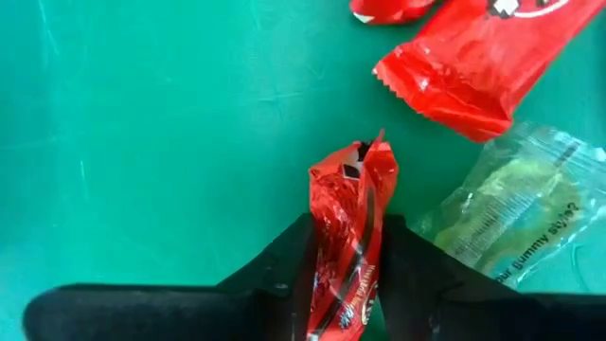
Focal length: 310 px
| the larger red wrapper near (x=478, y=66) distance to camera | 3.1 in. |
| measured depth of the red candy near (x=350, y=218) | 3.4 in. |
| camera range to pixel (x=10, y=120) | 4.5 in. |
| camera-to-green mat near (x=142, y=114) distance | 4.3 in. |
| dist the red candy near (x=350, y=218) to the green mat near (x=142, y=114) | 3.2 in. |
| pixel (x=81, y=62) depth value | 4.2 in. |
